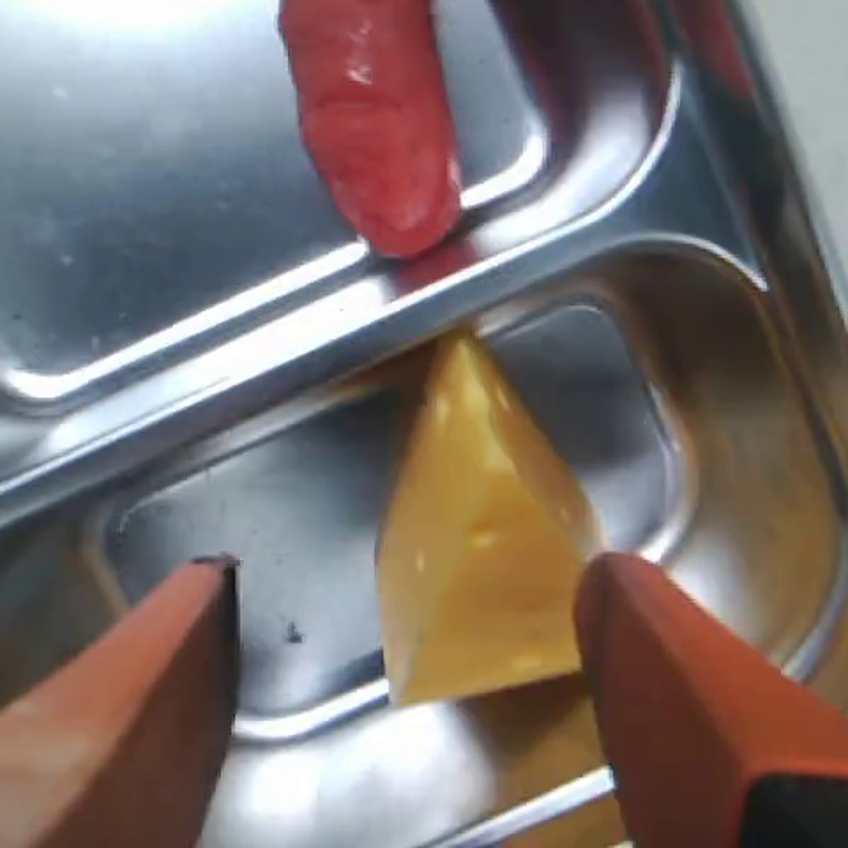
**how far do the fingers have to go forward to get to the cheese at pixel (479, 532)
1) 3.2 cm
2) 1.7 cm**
2) 1.7 cm

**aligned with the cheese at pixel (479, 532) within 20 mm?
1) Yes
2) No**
1) Yes

